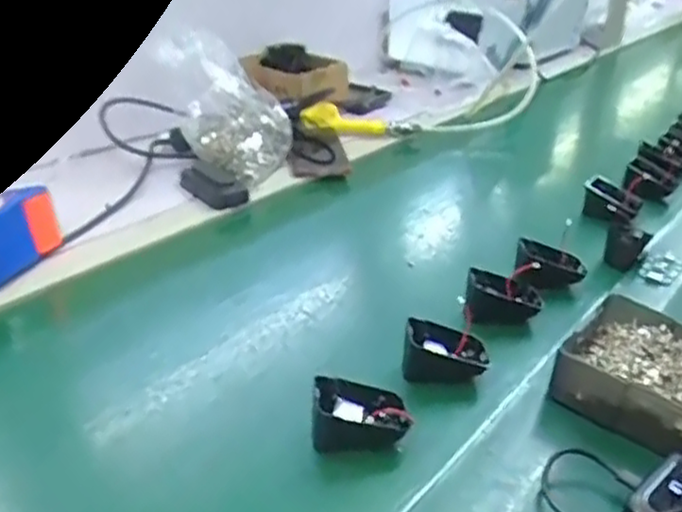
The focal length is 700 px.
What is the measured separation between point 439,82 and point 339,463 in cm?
102.4

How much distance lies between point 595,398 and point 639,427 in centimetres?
3.5

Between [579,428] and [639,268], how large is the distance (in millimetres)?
309

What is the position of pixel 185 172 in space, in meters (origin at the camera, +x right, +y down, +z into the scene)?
(-0.198, -0.106, 0.895)

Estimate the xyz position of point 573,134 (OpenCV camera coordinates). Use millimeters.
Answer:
(525, -274, 1585)

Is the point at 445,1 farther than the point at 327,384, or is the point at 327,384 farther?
the point at 445,1

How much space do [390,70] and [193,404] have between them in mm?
1077

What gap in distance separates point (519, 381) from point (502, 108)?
28.34 inches

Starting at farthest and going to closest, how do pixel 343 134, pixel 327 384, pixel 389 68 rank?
pixel 389 68 → pixel 343 134 → pixel 327 384

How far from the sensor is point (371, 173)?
1.195m

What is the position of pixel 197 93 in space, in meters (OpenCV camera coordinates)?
(-0.196, -0.223, 0.964)

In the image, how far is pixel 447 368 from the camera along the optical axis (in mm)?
555

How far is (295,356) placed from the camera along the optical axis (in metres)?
0.601

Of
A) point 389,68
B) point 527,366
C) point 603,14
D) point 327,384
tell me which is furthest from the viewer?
point 603,14

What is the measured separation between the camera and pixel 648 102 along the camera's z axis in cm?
137.6

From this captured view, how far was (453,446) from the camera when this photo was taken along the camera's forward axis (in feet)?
1.759

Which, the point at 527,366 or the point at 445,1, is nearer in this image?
the point at 527,366

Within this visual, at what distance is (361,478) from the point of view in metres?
0.484

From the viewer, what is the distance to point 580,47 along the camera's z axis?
1.899 meters

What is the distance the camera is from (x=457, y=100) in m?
1.239

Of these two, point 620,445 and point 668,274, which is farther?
point 668,274

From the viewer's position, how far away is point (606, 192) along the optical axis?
0.863 meters

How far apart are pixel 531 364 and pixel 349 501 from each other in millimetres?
203
